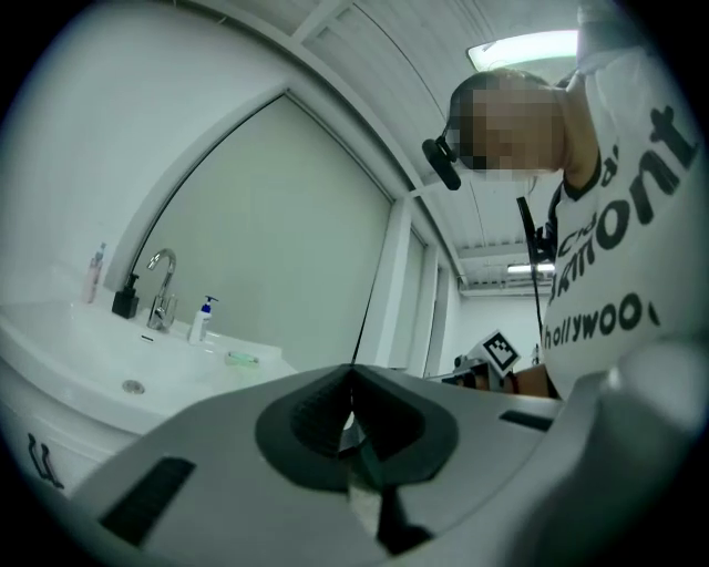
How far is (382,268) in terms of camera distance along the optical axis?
1.529 meters

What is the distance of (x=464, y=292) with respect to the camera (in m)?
3.203

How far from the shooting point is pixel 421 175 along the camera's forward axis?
1639 millimetres

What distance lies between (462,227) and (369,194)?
1.578 meters

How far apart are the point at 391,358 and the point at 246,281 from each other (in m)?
1.532

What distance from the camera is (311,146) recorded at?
1034 mm

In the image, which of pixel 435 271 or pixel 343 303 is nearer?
pixel 343 303

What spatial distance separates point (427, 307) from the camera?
2.022 metres

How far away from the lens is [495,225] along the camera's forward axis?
6.135 ft

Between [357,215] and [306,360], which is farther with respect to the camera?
[357,215]

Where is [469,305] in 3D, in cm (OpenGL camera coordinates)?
(250.1, -45.3, -317.7)

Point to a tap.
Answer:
(164, 281)

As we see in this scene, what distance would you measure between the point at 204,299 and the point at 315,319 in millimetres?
651

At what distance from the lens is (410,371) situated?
183.7 cm

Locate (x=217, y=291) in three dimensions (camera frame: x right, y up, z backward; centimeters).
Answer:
(-64.8, -3.7, -68.1)

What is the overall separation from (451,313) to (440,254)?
3.599 ft

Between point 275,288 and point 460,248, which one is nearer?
point 275,288

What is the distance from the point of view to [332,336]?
1.182m
